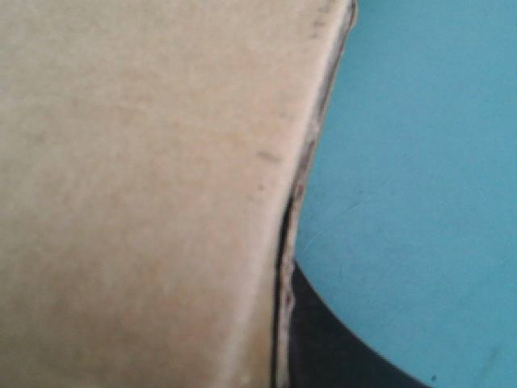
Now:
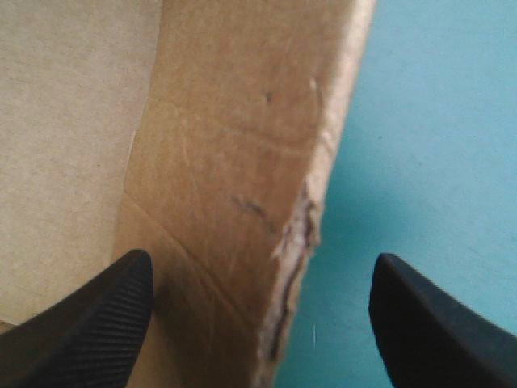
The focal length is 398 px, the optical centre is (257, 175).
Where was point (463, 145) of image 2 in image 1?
[440, 150]
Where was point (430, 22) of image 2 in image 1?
[416, 82]
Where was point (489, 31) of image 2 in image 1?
[450, 90]
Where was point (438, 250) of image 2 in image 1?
[430, 215]
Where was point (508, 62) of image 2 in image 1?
[462, 106]
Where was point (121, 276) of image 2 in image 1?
on the gripper
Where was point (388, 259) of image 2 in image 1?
on the gripper
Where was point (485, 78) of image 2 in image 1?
[450, 114]
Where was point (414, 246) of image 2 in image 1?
[415, 211]
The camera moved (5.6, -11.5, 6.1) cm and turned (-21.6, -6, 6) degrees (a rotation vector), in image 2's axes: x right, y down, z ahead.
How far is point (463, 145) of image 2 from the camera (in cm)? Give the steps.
In image 1: (440, 150)
Lens distortion: small
With the camera's turn undone = (440, 150) rotated by (21.6, 6, -6) degrees = (506, -45)
Parallax in y = -45 - 145 = -190 px
Pixels from centre = -45 - 175 = -220 px
Depth = (focal length * move down - pixels from centre * move ahead) / parallax = (398 * (-11.5) - (-220) * 6.1) / (-190) = (-4577 - (-1342)) / (-190) = -3235 / (-190) = 17.0 cm
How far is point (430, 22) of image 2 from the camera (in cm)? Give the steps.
In image 1: (416, 82)
Lens distortion: small
With the camera's turn undone = (416, 82) rotated by (21.6, 6, -6) degrees = (483, -137)
Parallax in y = -137 - 22 = -159 px
Pixels from centre = -137 - 175 = -312 px
Depth = (focal length * move down - pixels from centre * move ahead) / parallax = (398 * (-11.5) - (-312) * 6.1) / (-159) = (-4577 - (-1903.2)) / (-159) = -2673.8 / (-159) = 16.8 cm
